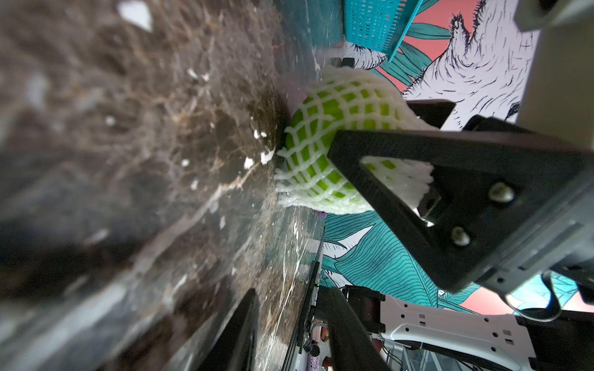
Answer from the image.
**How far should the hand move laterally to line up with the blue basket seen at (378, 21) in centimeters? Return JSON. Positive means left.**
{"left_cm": -14.4}

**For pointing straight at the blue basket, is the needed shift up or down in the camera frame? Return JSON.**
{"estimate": "up"}

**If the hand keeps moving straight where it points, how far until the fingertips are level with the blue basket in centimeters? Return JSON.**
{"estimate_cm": 35.6}

